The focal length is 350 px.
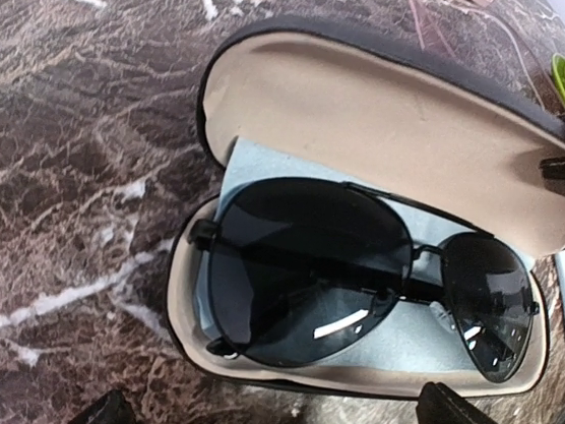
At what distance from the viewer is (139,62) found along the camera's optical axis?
135mm

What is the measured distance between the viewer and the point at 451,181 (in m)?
0.10

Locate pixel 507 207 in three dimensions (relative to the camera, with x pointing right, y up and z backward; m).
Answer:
(0.080, 0.002, -0.107)

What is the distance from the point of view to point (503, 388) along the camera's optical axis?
4.21 inches

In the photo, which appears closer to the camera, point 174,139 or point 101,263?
point 101,263

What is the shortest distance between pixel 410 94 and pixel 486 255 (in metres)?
0.07

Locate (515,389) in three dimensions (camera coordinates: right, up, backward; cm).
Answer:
(9.5, -7.0, -10.7)

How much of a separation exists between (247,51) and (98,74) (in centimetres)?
9.3

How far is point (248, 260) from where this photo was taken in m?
0.09

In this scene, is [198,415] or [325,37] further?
[198,415]

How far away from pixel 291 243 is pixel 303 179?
20mm

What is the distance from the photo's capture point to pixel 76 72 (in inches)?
4.86

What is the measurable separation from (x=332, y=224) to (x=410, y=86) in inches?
1.75

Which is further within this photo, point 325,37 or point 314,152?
point 314,152

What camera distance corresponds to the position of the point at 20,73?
4.50 inches

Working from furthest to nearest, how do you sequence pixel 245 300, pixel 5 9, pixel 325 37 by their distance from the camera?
pixel 5 9 > pixel 245 300 > pixel 325 37

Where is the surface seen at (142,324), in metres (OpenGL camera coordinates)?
(-0.047, -0.038, -0.107)

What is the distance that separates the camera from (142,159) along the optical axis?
0.404 feet

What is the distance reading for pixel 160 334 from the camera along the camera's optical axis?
108 mm

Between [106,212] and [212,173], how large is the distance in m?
0.04

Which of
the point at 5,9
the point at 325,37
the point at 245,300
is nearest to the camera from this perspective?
the point at 325,37

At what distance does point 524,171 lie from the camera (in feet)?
0.30

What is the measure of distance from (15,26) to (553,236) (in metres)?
0.26
